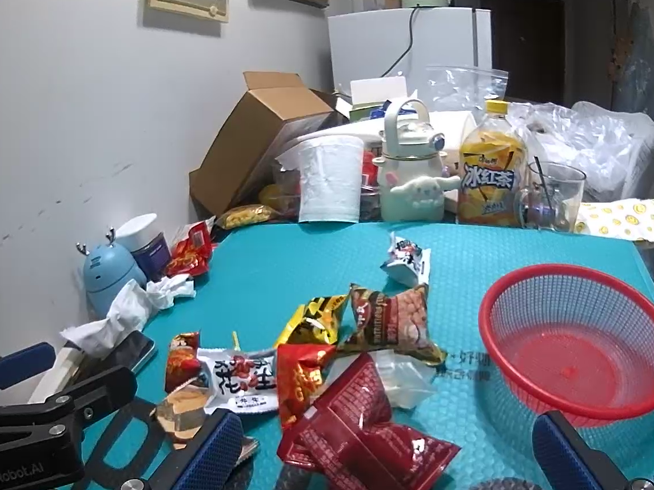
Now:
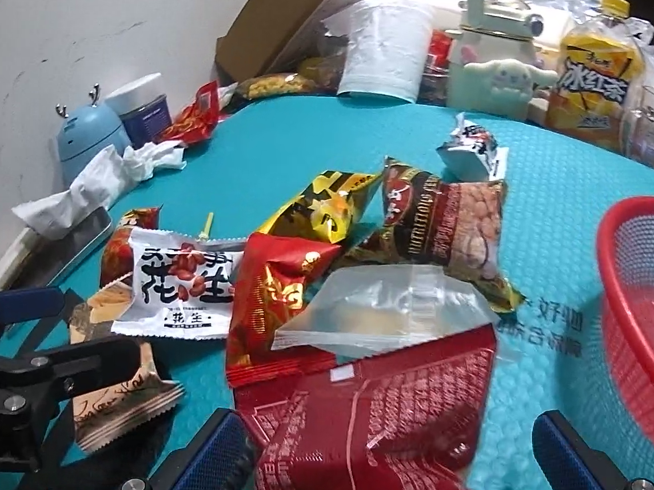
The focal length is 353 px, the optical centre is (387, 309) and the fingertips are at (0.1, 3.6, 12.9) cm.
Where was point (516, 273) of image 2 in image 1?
[442, 340]
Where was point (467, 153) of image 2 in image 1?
[401, 266]
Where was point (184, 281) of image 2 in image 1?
[244, 379]
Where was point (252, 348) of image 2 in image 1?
[297, 411]
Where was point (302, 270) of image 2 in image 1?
[317, 363]
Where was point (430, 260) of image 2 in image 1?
[387, 344]
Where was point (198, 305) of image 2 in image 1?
[254, 392]
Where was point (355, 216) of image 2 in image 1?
[338, 324]
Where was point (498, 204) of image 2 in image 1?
[423, 300]
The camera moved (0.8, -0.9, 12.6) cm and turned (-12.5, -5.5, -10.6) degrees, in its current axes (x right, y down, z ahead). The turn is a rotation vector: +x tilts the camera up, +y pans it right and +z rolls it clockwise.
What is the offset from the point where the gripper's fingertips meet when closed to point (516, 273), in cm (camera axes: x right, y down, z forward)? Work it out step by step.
Match in image 1: (442, 340)
Lens distortion: too large to triangulate
Depth by eye ≈ 19.9 cm
Right of the camera ≈ 7.6 cm
Down from the camera ≈ -2.1 cm
From the fingertips = (right, down, depth) − fingertips = (7.6, -2.1, 19.9) − (0.1, 3.6, 12.9) = (7.5, -5.7, 7.0) cm
If I closed now, would that point be between the fingertips? no
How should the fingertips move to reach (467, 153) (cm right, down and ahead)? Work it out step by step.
Match in image 1: (401, 266)
Lens distortion: too large to triangulate
Depth by eye ≈ 23.0 cm
Right of the camera ≈ 5.7 cm
Down from the camera ≈ -11.2 cm
From the fingertips = (right, down, depth) − fingertips = (5.7, -11.2, 23.0) − (0.1, 3.6, 12.9) = (5.6, -14.8, 10.1) cm
If I closed now, would that point be between the fingertips? no
